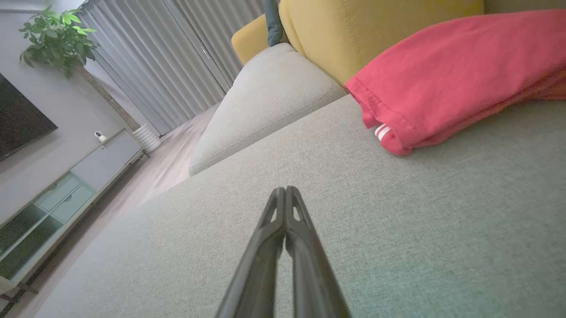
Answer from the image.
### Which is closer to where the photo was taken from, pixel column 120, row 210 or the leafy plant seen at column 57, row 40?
pixel column 120, row 210

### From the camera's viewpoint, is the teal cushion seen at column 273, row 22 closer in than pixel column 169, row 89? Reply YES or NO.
YES

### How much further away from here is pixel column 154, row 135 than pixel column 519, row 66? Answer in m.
about 3.22 m

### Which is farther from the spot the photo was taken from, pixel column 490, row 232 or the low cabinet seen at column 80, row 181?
the low cabinet seen at column 80, row 181

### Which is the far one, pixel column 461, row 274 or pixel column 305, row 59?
pixel column 305, row 59

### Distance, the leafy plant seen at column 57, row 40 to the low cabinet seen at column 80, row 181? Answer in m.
about 1.77 m

